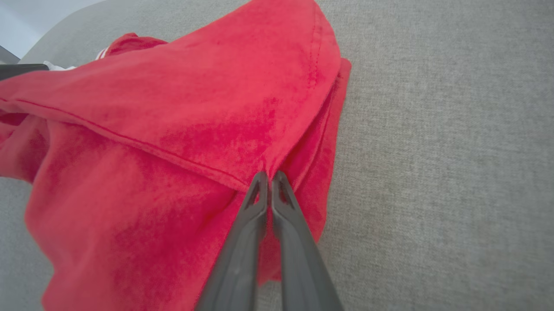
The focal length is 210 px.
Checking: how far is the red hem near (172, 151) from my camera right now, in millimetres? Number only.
103

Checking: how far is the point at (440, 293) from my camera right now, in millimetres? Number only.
86

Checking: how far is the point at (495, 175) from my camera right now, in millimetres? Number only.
94

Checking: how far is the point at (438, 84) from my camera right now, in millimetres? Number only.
117

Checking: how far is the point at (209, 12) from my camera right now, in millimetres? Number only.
209

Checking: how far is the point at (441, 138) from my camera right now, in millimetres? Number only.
106

